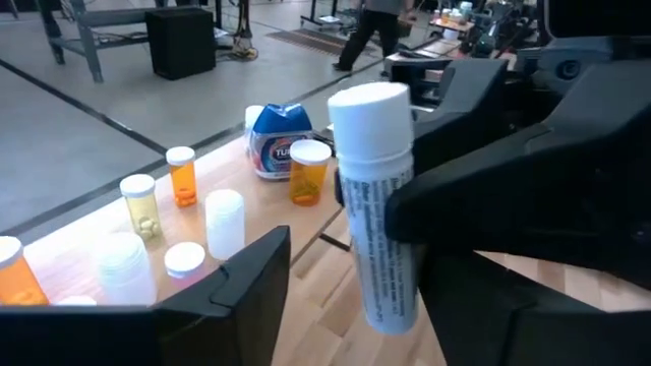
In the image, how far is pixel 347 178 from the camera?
8.1 cm

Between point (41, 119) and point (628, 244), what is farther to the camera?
point (41, 119)

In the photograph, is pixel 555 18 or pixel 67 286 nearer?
pixel 555 18

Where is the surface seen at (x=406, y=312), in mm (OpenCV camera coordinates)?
(23, 37, 94)

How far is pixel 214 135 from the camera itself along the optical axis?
2.392 metres

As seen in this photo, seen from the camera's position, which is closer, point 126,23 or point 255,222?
point 255,222

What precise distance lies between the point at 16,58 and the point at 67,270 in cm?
391.8

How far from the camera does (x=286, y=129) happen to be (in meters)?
0.377

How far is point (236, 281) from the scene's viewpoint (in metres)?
0.068

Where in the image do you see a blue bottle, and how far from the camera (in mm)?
[276, 140], 379 mm

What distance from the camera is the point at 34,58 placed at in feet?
9.851

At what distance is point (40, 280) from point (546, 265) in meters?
0.687

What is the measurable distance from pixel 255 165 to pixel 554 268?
1.751ft

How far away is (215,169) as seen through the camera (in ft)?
1.375

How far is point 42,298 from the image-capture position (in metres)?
0.246

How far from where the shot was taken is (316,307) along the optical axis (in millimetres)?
443

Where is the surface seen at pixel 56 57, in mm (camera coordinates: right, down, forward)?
(-2504, -1186, 3010)

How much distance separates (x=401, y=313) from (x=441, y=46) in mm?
2193
